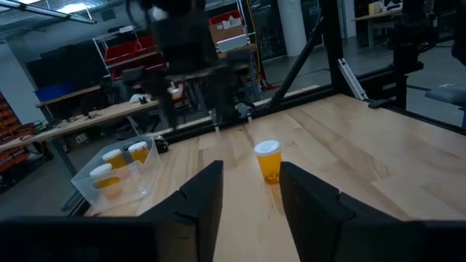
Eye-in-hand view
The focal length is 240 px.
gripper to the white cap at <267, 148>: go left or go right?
right

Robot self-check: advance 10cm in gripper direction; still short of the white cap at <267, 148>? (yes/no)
yes

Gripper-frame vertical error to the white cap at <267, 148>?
10.5cm down

